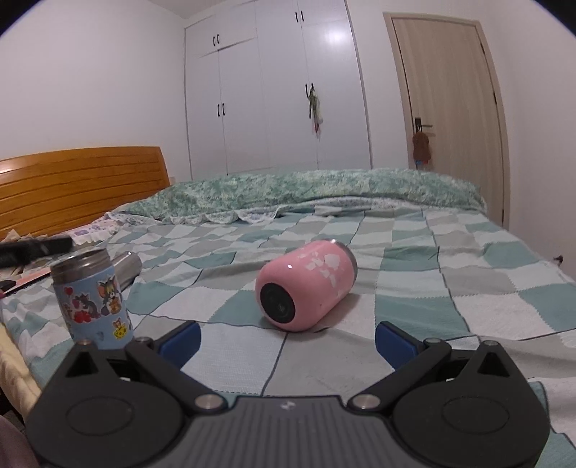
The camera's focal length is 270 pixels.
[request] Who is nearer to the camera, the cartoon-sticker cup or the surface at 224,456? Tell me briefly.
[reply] The surface at 224,456, I think.
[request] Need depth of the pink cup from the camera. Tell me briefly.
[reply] 25.6 cm or so.
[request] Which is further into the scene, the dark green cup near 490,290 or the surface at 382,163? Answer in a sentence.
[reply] I don't see a dark green cup.
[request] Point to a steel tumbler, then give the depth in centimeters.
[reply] 128,268, 45.4 cm
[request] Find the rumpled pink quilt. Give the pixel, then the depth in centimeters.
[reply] This image doesn't seem to have a rumpled pink quilt in it.
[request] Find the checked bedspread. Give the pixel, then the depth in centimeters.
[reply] 467,273, 33.9 cm
